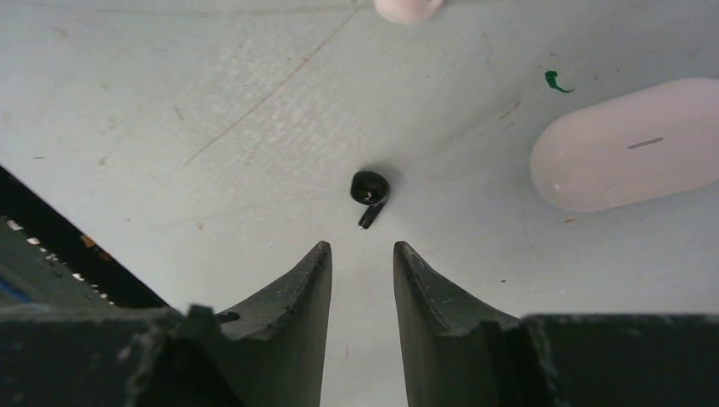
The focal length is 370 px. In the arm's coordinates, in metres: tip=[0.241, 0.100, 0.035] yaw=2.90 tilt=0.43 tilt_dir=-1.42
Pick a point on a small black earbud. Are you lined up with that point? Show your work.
Small black earbud: pixel (370, 186)
Going straight down, the gripper lands at: (371, 213)
Error right in the picture ≈ 0.001 m
Error up in the picture ≈ 0.018 m
Picture right, in the arm's axes = (cos(yaw), sin(yaw)) = (cos(2.90), sin(2.90)) = (-0.971, 0.239)
Picture up, in the arm's axes = (-sin(yaw), cos(yaw)) = (-0.239, -0.971)
Move = error right × picture right + error up × picture up = 0.001 × (-0.971, 0.239) + 0.018 × (-0.239, -0.971) = (-0.005, -0.017) m
Target = tip + move = (0.241, 0.100) + (-0.005, -0.017) = (0.236, 0.083) m
Distance to move = √((-0.005)² + (-0.017)²) = 0.018 m
Lined up (within 0.02 m)? 0.018 < 0.02, so yes
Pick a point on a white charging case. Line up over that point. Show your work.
White charging case: pixel (627, 152)
Going straight down, the gripper lands at: (371, 213)
Error right in the picture ≈ 0.090 m
Error up in the picture ≈ 0.044 m
Picture right, in the arm's axes = (cos(yaw), sin(yaw)) = (cos(2.90), sin(2.90)) = (-0.971, 0.239)
Picture up, in the arm's axes = (-sin(yaw), cos(yaw)) = (-0.239, -0.971)
Move = error right × picture right + error up × picture up = 0.090 × (-0.971, 0.239) + 0.044 × (-0.239, -0.971) = (-0.098, -0.021) m
Target = tip + move = (0.241, 0.100) + (-0.098, -0.021) = (0.143, 0.079) m
Distance to move = √((-0.098)² + (-0.021)²) = 0.100 m
Lined up to begin with (within 0.02 m)? 0.100 ≥ 0.02, so no
